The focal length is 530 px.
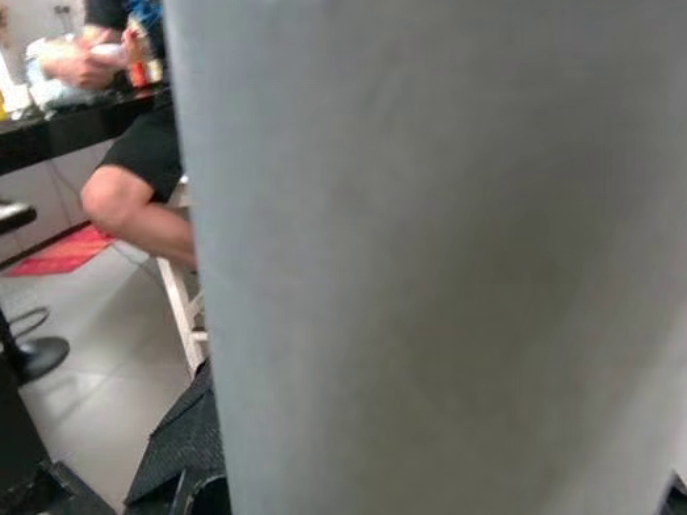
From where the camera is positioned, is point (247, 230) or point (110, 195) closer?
point (247, 230)

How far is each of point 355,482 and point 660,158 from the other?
0.040m

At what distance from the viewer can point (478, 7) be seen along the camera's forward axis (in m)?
0.037

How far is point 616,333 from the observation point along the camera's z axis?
46 millimetres

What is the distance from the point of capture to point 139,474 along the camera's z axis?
6.6 centimetres

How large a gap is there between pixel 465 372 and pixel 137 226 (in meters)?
1.133

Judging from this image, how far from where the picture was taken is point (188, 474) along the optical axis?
6.3cm

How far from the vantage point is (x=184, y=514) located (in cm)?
6.0

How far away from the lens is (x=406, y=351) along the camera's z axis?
0.047m

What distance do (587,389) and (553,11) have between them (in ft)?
0.105

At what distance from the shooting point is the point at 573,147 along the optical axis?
0.132 feet

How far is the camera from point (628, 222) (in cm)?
4.3

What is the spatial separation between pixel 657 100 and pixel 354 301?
0.092ft

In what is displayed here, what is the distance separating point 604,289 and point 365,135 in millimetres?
24

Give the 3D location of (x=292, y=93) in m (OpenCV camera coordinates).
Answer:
(-0.004, -0.013, 0.043)

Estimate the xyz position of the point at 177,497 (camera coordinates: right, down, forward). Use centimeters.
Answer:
(-1.9, 2.8, 6.1)

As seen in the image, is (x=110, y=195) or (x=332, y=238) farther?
(x=110, y=195)

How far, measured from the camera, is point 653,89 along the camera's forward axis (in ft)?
0.129

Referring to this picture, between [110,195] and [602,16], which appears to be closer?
[602,16]

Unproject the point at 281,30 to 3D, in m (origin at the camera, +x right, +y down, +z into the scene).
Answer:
(-0.005, -0.018, 0.041)
